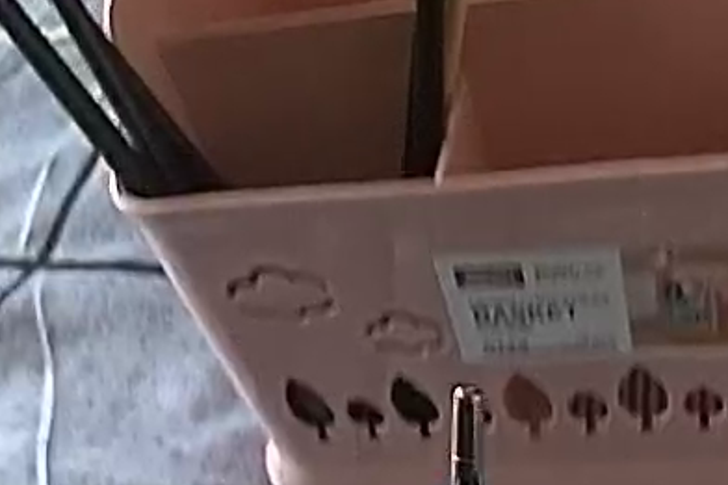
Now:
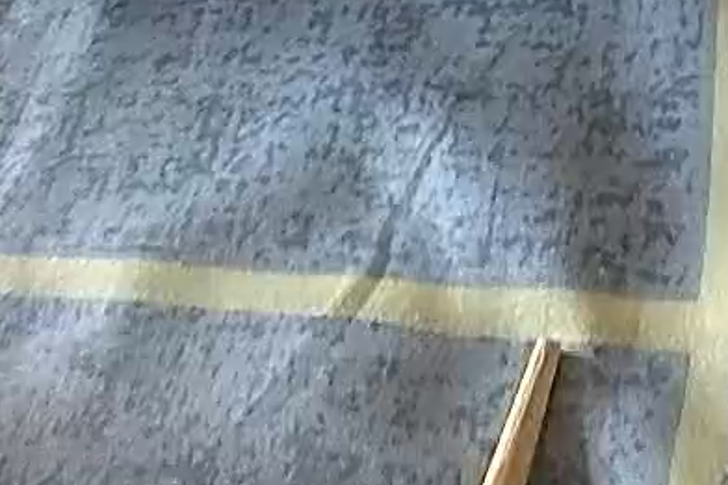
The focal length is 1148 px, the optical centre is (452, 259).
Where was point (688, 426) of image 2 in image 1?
out of view
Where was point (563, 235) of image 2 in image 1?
out of view
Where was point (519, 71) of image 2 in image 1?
out of view
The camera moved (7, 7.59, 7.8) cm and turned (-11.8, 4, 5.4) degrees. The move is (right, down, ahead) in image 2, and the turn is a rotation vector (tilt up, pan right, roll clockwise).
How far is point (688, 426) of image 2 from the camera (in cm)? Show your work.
Match in image 1: out of view, so can't triangulate
Depth ≈ 13.1 cm
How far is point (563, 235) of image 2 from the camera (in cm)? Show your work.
Match in image 1: out of view, so can't triangulate
Depth ≈ 14.9 cm
